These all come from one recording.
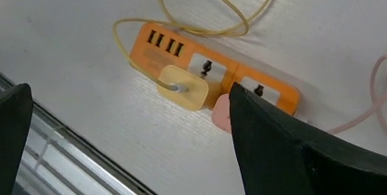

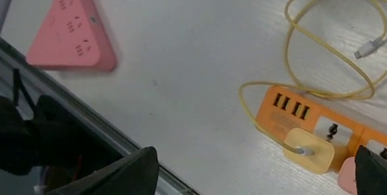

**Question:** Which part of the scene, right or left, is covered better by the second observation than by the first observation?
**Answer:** left

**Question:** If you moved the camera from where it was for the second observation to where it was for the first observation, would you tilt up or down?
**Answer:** down

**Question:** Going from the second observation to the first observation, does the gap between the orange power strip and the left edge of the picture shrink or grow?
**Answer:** shrink

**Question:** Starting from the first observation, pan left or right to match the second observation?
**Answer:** left

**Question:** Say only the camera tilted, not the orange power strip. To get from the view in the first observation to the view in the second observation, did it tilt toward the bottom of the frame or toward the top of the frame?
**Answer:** toward the top of the frame

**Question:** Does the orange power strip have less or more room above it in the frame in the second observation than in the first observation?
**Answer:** more

